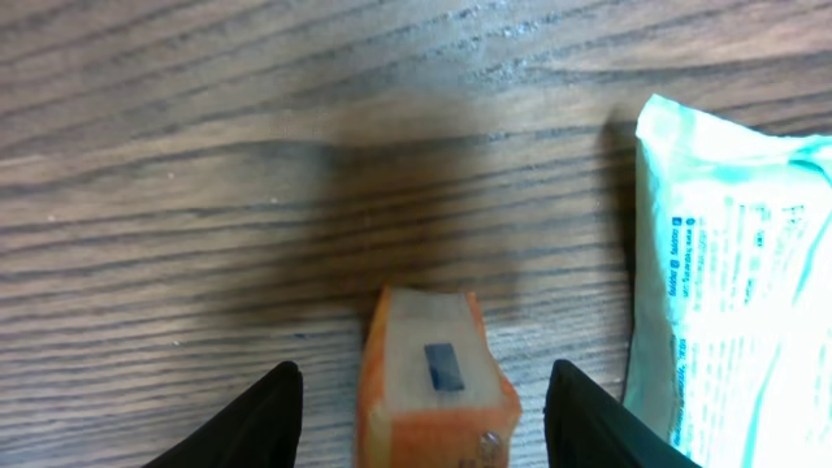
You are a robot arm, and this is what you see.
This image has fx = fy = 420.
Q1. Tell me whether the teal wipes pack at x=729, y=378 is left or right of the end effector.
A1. I'm going with right.

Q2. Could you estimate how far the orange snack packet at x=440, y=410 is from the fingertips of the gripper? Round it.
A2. 3 cm.

